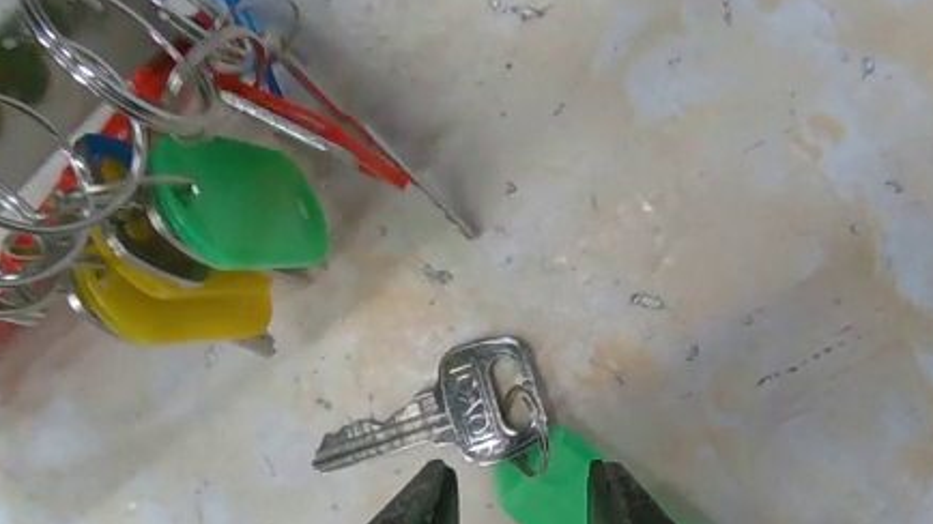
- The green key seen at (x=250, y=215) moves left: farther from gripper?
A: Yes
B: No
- A: Yes
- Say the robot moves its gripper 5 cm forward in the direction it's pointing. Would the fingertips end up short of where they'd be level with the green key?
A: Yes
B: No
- B: No
